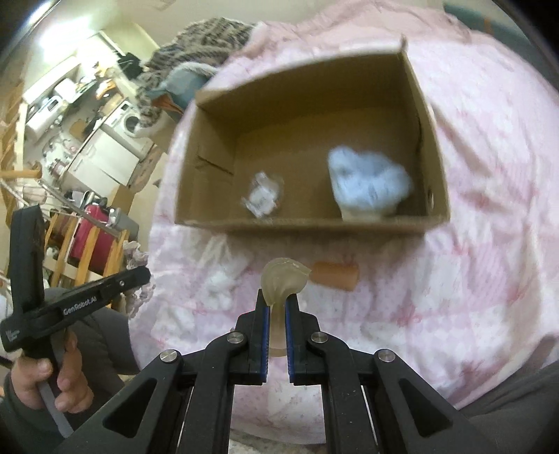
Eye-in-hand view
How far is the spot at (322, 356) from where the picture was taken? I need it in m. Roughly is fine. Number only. 0.07
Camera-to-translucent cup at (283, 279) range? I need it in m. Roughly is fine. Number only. 0.12
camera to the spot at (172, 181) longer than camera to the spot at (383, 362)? Yes.
